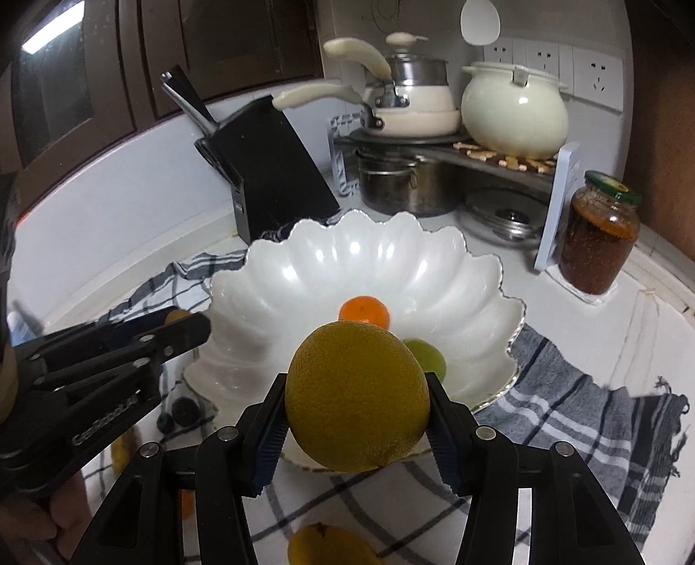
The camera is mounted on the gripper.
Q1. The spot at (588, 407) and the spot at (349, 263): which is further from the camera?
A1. The spot at (349, 263).

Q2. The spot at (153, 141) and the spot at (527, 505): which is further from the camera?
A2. The spot at (153, 141).

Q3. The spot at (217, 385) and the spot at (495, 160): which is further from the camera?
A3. The spot at (495, 160).

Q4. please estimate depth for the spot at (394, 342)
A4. 97 millimeters.

